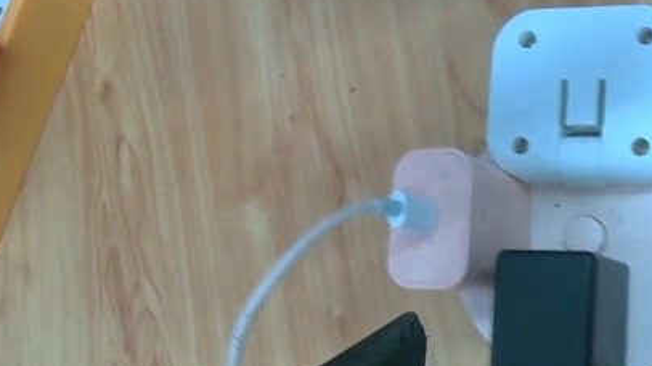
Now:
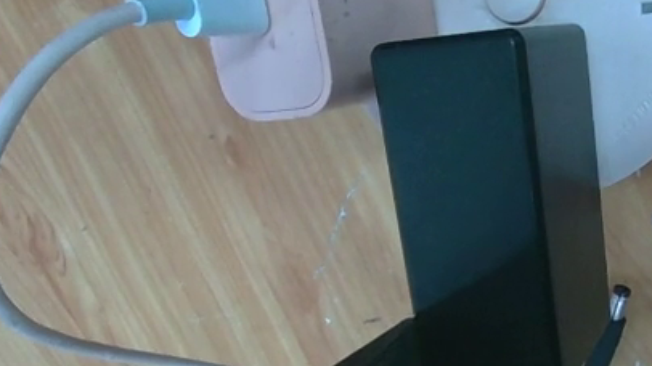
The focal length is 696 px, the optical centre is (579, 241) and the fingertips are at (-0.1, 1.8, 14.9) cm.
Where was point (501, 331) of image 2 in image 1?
out of view
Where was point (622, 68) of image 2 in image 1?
[651, 296]
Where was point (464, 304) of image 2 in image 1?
out of view
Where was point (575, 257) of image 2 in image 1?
out of view
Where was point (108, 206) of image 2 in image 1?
[224, 356]
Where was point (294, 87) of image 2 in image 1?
[439, 270]
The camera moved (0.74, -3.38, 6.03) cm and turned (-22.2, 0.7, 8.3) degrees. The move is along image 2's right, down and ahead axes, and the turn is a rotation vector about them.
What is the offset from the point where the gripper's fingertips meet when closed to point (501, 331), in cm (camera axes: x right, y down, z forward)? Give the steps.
Same point in image 1: out of view, so can't triangulate
Depth by eye ≈ 13.3 cm
Right of the camera = (x - centre x) * depth / focal length = (501 - 579) * 13.3 / 696 = -1.5 cm
Down from the camera = (y - centre y) * depth / focal length = (331 - 241) * 13.3 / 696 = 1.7 cm
Offset = (right, down, depth) - fingertips = (-1.5, 1.7, 13.3) - (-0.1, 1.8, 14.9) = (-1.4, -0.1, -1.6) cm
If I closed now, would that point be between the fingertips? maybe
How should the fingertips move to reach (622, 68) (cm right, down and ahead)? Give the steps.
Same point in image 1: (651, 296)
Lens distortion: small
Without the rotation = (651, 296) rotated by (22.2, -0.7, -8.3) degrees = (633, 9)
Parallax in y = 9 - 68 = -59 px
Pixels from centre = 9 - 241 = -232 px
Depth = (focal length * move down - pixels from centre * move ahead) / parallax = (696 * (-3.38) - (-232) * 6.03) / (-59) = (-2352.48 - (-1398.96)) / (-59) = -953.52 / (-59) = 16.2 cm
Right of the camera = (x - centre x) * depth / focal length = (622 - 579) * 16.2 / 696 = 1.0 cm
Down from the camera = (y - centre y) * depth / focal length = (68 - 241) * 16.2 / 696 = -4.0 cm
Offset = (right, down, depth) - fingertips = (1.0, -4.0, 16.2) - (-0.1, 1.8, 14.9) = (1.1, -5.8, 1.3) cm
If I closed now, would that point be between the fingertips? no
